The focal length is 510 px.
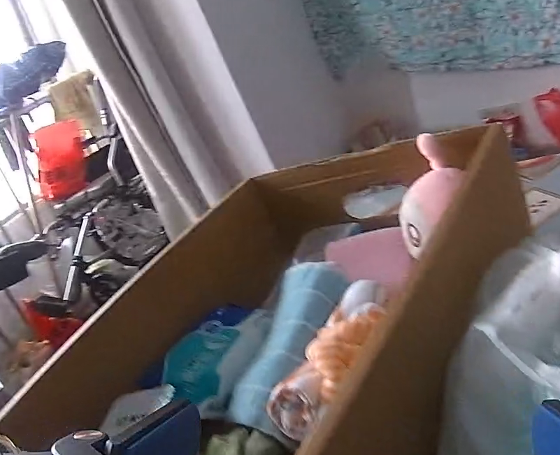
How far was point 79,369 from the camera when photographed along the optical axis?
37.9 cm

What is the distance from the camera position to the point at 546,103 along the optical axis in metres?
1.617

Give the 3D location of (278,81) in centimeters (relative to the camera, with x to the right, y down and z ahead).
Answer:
(-1.5, -52.9, 184.2)

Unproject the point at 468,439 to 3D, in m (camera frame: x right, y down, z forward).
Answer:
(0.077, 0.087, 0.193)

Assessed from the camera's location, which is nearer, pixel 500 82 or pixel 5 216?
pixel 500 82

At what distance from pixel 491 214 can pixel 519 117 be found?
1.738m

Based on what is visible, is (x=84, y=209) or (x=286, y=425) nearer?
(x=286, y=425)

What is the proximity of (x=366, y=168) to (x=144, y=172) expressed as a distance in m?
1.543

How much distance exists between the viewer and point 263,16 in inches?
71.46

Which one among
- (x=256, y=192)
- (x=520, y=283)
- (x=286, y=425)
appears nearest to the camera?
(x=520, y=283)

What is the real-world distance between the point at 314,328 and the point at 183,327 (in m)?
0.153

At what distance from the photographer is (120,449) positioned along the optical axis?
9.3 centimetres

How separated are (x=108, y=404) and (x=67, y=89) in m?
2.450

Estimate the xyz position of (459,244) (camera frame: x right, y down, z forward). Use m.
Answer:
(0.100, 0.008, 0.279)

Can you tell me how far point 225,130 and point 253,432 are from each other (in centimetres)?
154.4

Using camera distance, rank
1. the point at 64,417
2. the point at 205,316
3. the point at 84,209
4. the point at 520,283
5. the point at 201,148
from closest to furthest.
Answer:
the point at 520,283 < the point at 64,417 < the point at 205,316 < the point at 201,148 < the point at 84,209

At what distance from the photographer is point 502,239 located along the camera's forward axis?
33.8 centimetres

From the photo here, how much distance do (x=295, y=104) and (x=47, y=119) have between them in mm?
1523

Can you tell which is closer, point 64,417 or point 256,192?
point 64,417

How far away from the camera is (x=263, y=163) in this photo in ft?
5.796

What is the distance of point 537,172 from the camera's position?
0.580m

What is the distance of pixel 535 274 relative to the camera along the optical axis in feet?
0.730

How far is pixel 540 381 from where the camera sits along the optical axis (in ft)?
0.577
